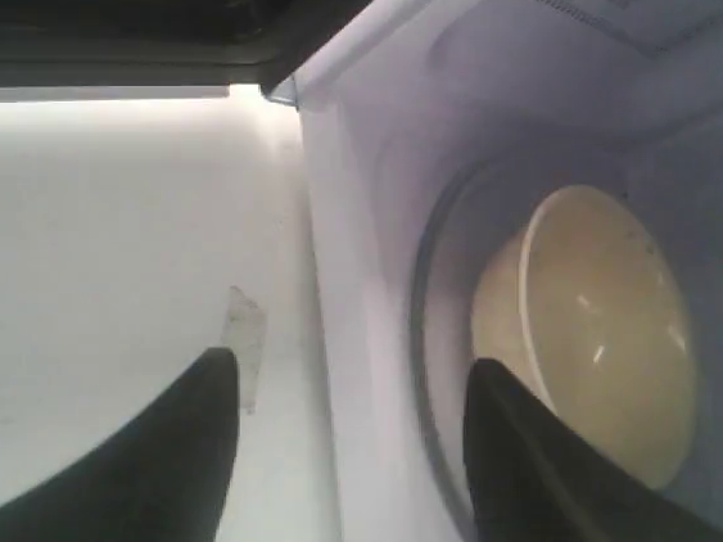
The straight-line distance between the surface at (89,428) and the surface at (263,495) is 0.070 meters.
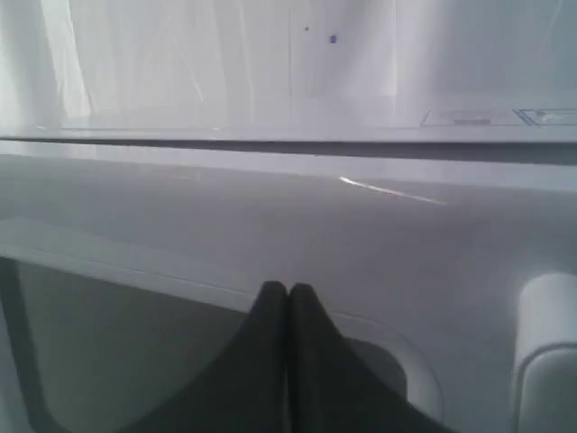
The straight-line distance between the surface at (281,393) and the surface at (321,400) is 0.007 meters.
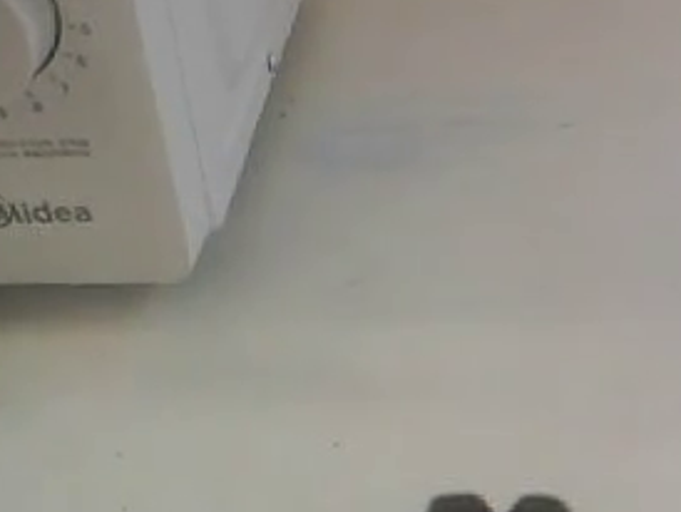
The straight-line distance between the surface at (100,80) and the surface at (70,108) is 0.012 meters.
